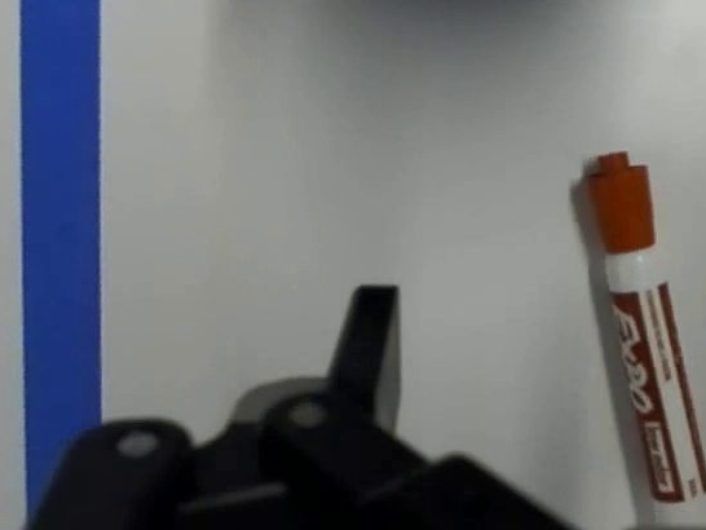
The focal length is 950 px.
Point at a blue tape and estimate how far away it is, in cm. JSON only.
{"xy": [65, 401], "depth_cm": 29.2}
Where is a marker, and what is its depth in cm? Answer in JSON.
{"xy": [616, 181], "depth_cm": 27.7}
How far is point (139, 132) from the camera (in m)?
0.29
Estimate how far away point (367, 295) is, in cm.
15.2
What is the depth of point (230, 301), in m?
0.29
